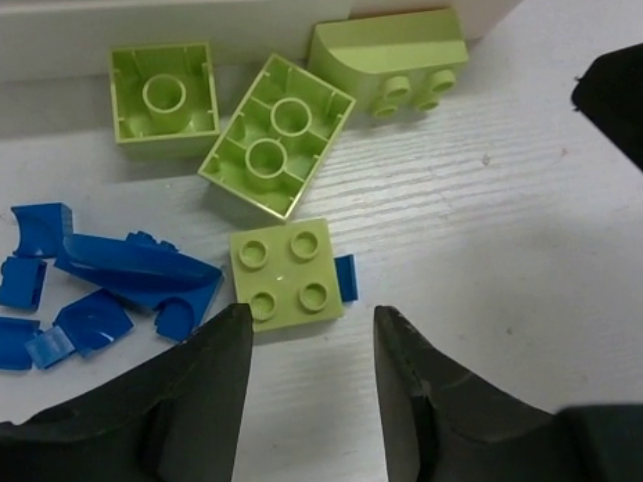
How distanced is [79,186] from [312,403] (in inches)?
4.26

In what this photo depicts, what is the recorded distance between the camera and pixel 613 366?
0.197 meters

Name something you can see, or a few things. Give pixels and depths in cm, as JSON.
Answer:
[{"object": "sloped green brick", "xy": [391, 54], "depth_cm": 17.3}, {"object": "square green brick", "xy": [288, 273], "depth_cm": 16.8}, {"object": "long green brick", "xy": [275, 136], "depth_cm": 17.7}]

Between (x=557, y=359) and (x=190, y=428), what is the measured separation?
0.501ft

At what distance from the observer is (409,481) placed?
88 millimetres

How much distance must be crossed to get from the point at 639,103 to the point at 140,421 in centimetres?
11.3

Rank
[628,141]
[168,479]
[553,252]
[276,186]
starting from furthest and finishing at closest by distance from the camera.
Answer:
1. [553,252]
2. [276,186]
3. [628,141]
4. [168,479]

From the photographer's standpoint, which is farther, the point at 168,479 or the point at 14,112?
the point at 14,112

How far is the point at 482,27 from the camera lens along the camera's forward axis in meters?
0.202

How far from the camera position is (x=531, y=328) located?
0.643ft

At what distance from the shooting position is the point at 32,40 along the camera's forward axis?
16.2 cm

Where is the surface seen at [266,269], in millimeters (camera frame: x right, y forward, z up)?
(-17, 168, -9)

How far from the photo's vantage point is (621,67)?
11.5 centimetres

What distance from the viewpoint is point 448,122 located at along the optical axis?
206 mm

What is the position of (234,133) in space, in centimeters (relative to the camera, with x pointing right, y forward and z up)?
(-2.7, 17.5, 3.4)

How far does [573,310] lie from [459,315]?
0.147ft

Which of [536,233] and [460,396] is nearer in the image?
[460,396]

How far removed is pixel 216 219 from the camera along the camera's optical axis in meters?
0.190
